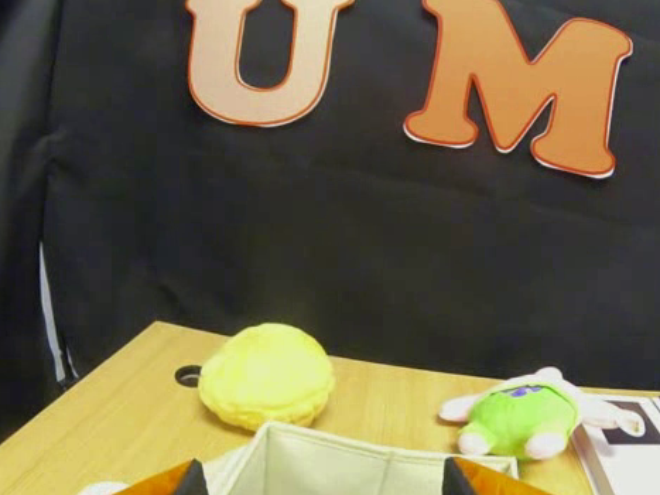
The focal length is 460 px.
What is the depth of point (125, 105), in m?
0.79
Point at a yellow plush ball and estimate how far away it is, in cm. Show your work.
Pixel: (267, 372)
Edge pixels: (199, 383), (332, 369)
Size in pixels = sqrt((332 - 199)^2 + (383 - 369)^2) = 134 px
True size ≈ 15.9 cm
Depth = focal length * true size / size in pixels = 460 * 15.9 / 134 = 54.6 cm
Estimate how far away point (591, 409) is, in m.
0.47
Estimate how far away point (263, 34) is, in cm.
70.4
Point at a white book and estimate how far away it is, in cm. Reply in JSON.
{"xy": [650, 478], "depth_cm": 40.8}
